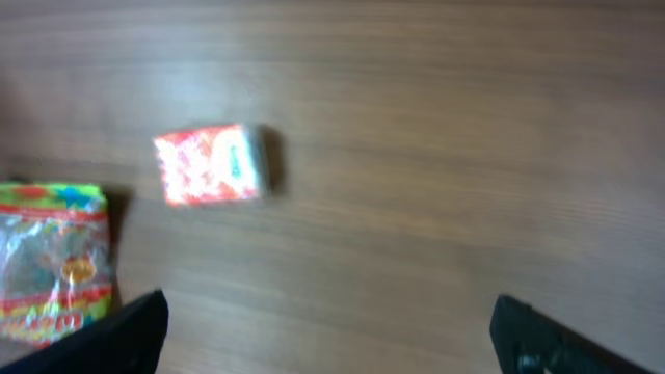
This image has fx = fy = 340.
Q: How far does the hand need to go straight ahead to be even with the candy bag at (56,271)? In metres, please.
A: About 0.145 m
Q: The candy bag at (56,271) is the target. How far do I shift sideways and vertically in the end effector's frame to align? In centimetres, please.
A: Left: 22.3 cm and down: 10.5 cm
